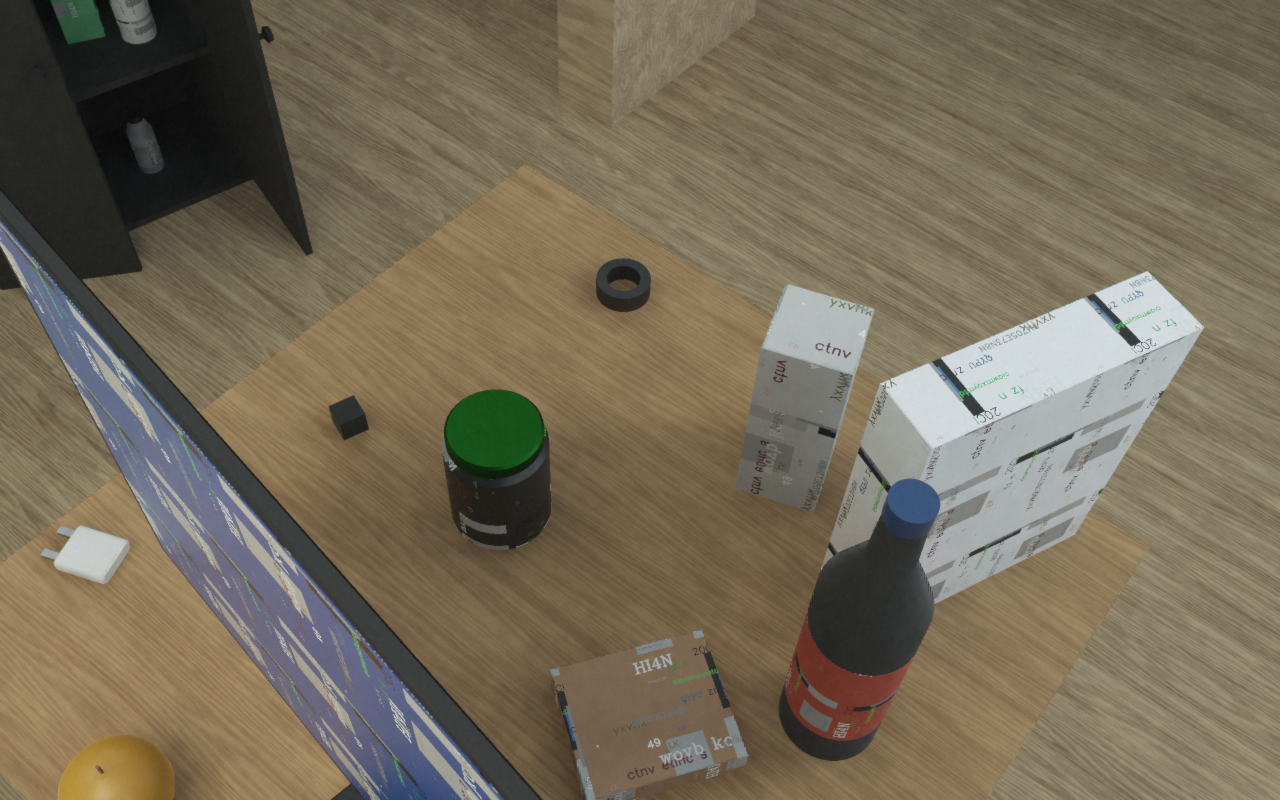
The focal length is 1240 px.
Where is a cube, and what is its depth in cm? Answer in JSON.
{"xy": [348, 417], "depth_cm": 105.7}
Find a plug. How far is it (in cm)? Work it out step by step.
Location: (89, 553)
Edges: (77, 575), (92, 529)
Span in pixels = √((92 − 77)² + (575 − 529)²) = 48 px
Physical span ≈ 3.9 cm
Distance from the camera = focal length × physical span / span in pixels = 1240 × 3.9 / 48 = 100.8 cm
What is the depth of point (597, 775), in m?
0.877
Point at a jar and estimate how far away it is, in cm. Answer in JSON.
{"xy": [497, 469], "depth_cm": 91.8}
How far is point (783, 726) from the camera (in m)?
0.928
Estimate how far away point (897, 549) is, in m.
0.714
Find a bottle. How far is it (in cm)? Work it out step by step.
Location: (861, 630)
Edges: (813, 592), (919, 644)
Span in pixels = √((919 − 813)² + (644 − 592)²) = 118 px
Physical span ≈ 7.2 cm
Distance from the camera = focal length × physical span / span in pixels = 1240 × 7.2 / 118 = 75.7 cm
